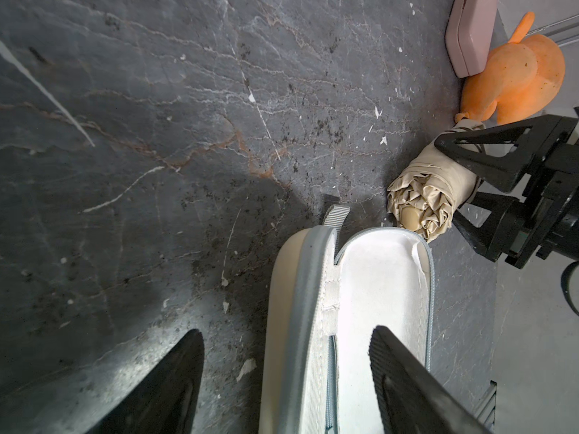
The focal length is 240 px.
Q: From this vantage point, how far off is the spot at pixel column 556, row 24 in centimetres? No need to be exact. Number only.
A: 51
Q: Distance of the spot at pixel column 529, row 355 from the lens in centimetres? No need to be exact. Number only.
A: 53
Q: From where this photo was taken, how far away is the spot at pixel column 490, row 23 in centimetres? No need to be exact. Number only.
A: 32
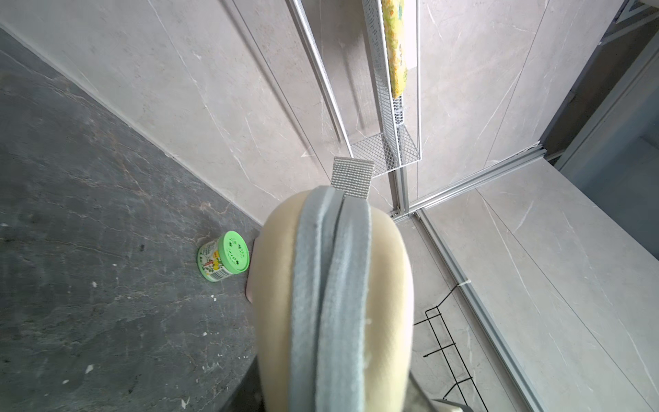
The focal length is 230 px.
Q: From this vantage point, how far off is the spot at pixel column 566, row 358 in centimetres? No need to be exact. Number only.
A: 57
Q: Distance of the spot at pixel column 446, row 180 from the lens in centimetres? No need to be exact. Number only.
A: 82
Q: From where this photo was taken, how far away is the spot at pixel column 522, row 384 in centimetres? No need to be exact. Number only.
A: 56
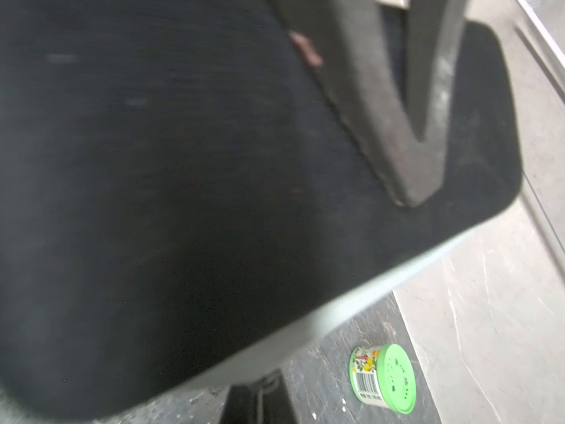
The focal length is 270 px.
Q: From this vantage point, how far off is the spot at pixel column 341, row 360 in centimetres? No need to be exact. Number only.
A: 36
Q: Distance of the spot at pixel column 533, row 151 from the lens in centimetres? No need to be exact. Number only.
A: 38
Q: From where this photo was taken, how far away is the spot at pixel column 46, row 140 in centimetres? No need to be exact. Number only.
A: 4
